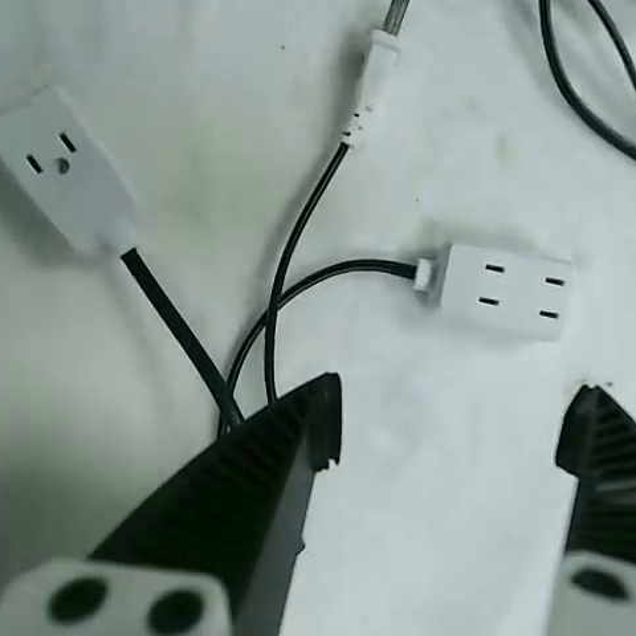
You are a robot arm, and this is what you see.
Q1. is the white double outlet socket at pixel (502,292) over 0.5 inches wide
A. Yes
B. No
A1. A

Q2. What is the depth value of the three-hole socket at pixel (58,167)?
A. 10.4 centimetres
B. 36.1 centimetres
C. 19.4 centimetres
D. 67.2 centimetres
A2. C

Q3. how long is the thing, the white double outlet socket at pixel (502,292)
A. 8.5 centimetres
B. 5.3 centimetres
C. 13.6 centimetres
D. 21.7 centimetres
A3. B

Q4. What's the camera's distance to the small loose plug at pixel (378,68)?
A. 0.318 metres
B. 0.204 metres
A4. B

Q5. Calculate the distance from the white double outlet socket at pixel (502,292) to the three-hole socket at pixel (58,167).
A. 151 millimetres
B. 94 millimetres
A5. A

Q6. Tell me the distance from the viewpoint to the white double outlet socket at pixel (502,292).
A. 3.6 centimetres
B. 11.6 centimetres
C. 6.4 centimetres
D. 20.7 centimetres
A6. D

